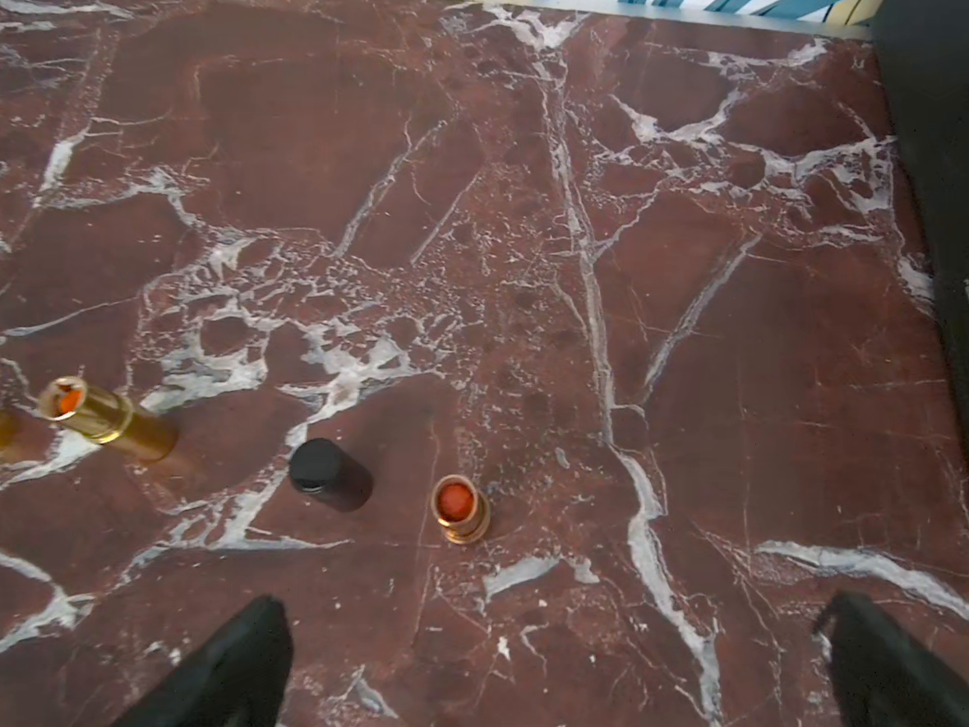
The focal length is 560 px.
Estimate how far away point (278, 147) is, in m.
0.331
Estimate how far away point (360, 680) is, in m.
0.222
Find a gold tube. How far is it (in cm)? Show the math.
Pixel: (78, 405)
Edge pixels: (45, 388), (172, 448)
Size in the image = sqrt((172 - 45)^2 + (448 - 388)^2) = 140 px
Actual size: about 5.6 cm
Depth = focal length * actual size / size in the image = 560 * 5.6 / 140 = 22.4 cm
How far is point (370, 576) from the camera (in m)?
0.238
